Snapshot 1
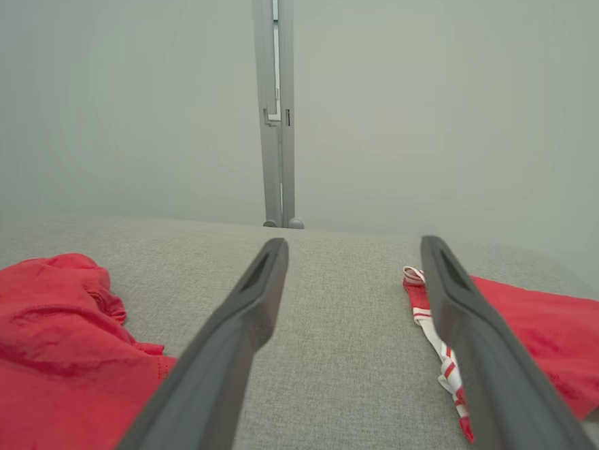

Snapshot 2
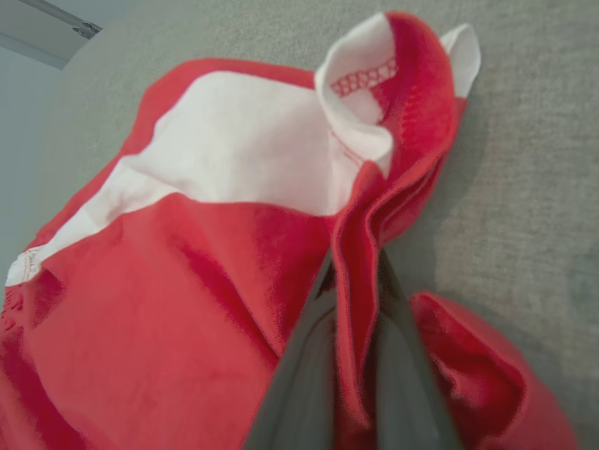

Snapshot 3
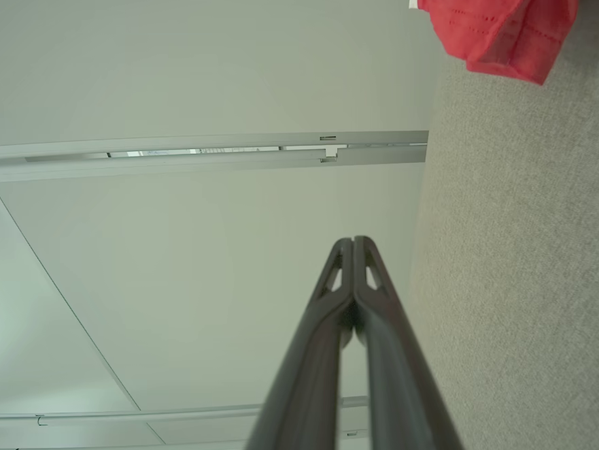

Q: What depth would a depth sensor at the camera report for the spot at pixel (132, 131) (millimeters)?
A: Approximately 712 mm.
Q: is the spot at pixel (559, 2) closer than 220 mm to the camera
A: Yep.
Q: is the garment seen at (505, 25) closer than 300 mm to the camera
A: Yep.
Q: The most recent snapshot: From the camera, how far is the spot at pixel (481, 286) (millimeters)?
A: Approximately 249 mm.
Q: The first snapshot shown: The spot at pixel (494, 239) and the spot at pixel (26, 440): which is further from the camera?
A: The spot at pixel (494, 239).
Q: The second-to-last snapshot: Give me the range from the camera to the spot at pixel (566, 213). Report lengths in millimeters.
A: Approximately 76 mm.
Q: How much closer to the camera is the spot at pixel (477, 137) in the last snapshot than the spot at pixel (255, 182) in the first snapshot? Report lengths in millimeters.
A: 567 mm.
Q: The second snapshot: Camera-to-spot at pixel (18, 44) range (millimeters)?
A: Approximately 865 mm.
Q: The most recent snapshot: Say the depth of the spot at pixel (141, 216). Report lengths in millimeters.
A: Approximately 794 mm.
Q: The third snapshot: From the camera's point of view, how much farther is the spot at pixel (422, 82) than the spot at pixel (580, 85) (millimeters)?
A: Approximately 502 mm.
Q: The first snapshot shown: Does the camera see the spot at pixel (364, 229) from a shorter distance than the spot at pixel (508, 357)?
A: Nope.
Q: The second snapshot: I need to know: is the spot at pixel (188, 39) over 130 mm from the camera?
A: Yep.
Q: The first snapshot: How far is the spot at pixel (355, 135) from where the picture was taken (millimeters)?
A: Approximately 724 mm.
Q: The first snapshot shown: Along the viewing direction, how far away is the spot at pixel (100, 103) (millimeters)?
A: Approximately 803 mm.
